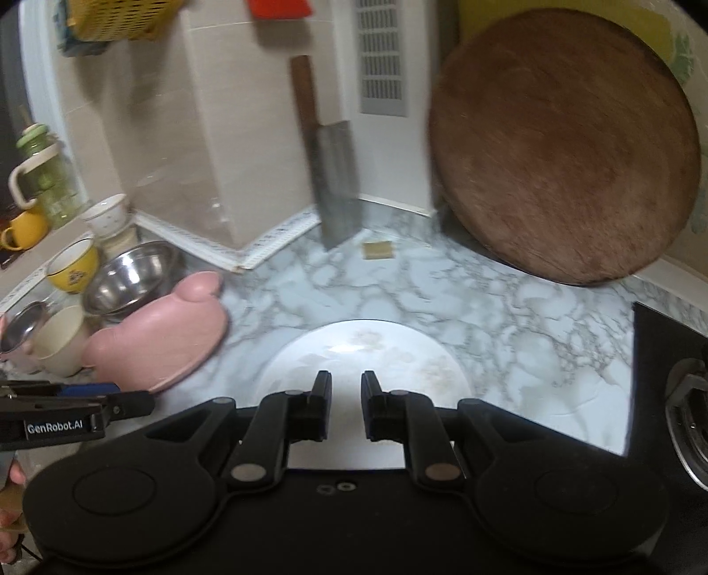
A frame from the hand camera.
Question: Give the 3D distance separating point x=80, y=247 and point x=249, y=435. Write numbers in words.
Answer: seven hundred fifty millimetres

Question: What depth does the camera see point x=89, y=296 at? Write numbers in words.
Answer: four hundred twenty-three millimetres

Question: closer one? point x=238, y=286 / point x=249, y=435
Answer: point x=249, y=435

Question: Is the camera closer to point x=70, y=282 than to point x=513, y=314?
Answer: nope

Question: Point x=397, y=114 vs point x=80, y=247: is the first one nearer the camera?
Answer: yep

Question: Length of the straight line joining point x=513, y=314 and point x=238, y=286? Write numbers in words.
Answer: three hundred sixty-one millimetres

